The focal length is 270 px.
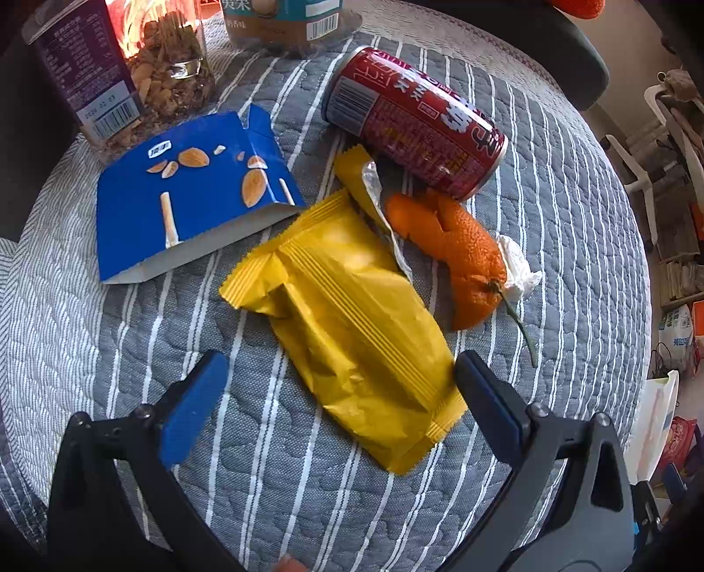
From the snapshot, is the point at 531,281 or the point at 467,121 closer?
the point at 467,121

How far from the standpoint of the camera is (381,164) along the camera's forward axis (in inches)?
5.48

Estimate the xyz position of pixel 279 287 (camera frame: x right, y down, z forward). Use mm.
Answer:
(-24, 4, 106)

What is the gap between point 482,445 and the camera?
0.114m

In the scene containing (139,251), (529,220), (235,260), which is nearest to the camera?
(139,251)

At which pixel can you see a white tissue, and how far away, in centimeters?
[519, 264], 12.5 centimeters

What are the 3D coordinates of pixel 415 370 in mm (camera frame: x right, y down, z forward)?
(30, 36, 101)

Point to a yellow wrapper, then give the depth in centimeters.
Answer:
[352, 326], 10.4 centimeters

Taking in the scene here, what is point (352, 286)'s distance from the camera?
0.346ft

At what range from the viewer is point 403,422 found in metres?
0.102

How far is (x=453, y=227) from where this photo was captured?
0.115 metres

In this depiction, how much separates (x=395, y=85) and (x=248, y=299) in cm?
11.0

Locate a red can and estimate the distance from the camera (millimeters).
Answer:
(414, 123), 101 millimeters

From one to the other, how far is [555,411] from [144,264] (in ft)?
0.819

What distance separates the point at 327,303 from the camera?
10.6 centimetres

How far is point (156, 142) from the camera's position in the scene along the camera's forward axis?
4.06 inches

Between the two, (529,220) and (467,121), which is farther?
(529,220)

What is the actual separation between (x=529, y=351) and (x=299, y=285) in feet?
0.454

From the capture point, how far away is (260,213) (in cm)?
10.7

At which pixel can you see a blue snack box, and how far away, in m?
(185, 194), 0.099 m

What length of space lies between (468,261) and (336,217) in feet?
0.207
